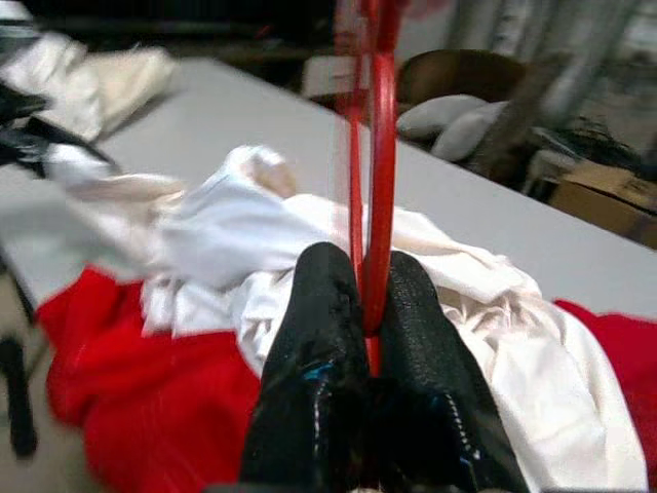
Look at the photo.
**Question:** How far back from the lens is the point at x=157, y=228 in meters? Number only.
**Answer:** 0.360

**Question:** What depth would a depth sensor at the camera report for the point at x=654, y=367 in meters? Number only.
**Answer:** 0.258

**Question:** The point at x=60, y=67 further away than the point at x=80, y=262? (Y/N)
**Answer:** Y

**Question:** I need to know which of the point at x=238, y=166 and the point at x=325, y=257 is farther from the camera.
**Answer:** point at x=238, y=166

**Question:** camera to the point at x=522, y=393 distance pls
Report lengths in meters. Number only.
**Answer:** 0.207

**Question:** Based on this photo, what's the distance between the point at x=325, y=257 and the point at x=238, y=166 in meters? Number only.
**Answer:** 0.265

